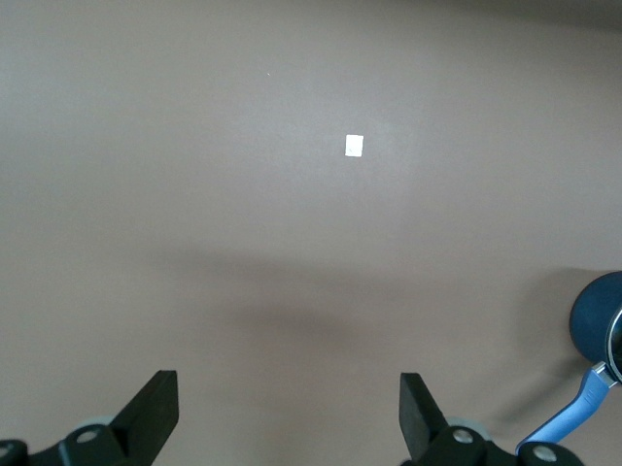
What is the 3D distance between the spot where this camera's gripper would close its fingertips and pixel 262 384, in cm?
46.9

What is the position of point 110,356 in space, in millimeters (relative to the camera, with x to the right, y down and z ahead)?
(-323, 189, 592)

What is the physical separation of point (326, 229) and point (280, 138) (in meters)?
0.150

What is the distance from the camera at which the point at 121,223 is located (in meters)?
0.568

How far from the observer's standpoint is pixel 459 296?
0.576 metres

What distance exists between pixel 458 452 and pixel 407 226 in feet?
1.588

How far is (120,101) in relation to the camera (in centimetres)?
54.7

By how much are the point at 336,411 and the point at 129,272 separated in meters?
0.391

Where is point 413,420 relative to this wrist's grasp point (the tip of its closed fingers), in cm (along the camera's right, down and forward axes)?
(4.4, 0.1, -3.6)

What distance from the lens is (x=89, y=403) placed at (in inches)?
23.66

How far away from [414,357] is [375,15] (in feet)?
1.681

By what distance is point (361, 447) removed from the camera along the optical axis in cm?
60.6

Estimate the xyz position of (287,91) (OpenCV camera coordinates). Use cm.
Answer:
(-3.9, -21.1, 54.4)

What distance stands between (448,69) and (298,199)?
286 mm

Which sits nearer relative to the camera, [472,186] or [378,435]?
[472,186]

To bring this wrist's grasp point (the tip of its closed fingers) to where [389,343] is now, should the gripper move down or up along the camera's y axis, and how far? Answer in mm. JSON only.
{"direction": "down", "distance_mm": 103}

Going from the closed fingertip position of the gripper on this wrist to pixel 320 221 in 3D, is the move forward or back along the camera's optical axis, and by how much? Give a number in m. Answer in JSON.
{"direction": "forward", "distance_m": 0.401}

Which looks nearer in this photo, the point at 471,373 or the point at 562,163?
the point at 562,163

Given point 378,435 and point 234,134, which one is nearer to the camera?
point 234,134

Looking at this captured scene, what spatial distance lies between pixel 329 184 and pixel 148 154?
273mm

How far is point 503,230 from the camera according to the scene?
0.564 m

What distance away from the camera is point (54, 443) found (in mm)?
610

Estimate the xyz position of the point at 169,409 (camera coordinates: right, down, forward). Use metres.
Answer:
(-0.055, 0.066, 0.143)

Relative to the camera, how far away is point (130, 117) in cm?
55.0

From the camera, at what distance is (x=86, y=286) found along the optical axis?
0.579m
